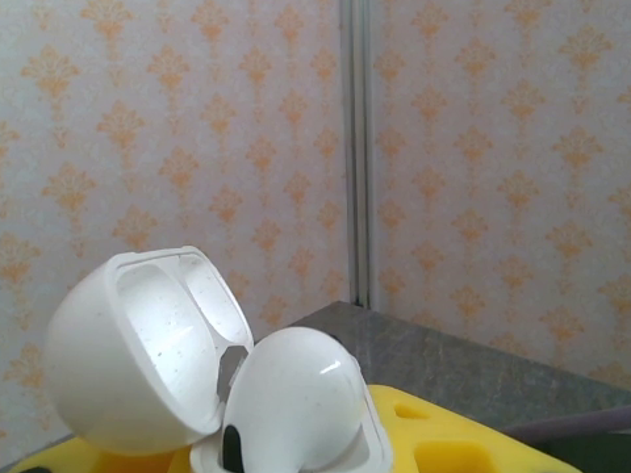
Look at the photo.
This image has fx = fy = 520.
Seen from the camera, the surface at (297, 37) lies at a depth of 77.1 cm.
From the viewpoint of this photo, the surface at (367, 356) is 74.6 cm away.
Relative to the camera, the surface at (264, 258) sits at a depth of 79.1 cm.
